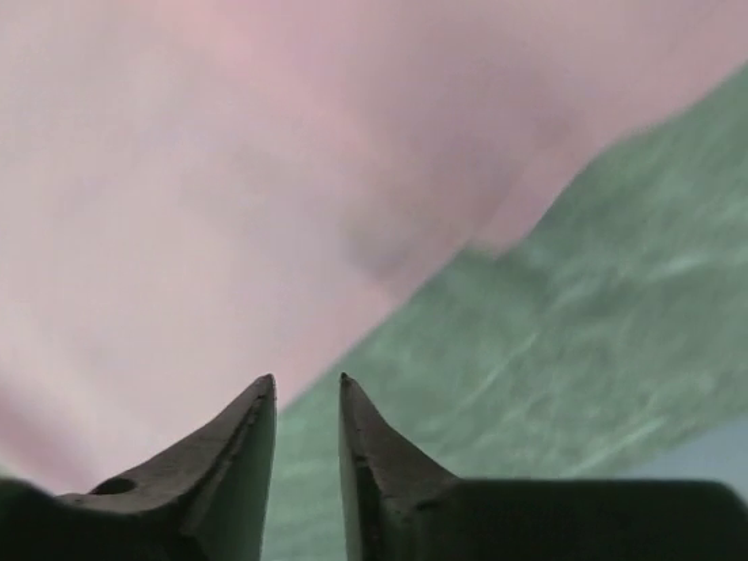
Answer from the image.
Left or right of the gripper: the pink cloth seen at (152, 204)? Left, as far as I can tell.
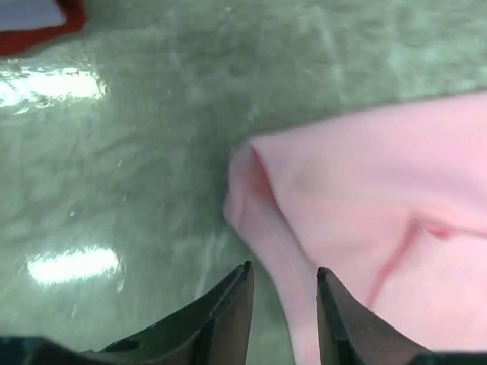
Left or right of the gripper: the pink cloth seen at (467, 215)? Right, as far as I can tell.
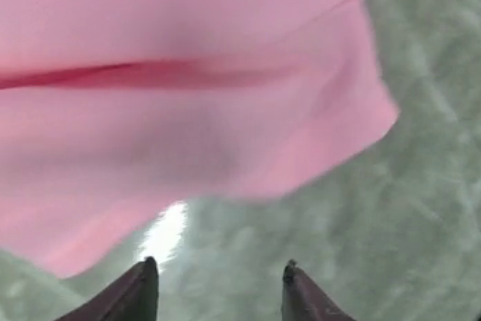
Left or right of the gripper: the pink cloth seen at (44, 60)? Left, as far as I can tell.
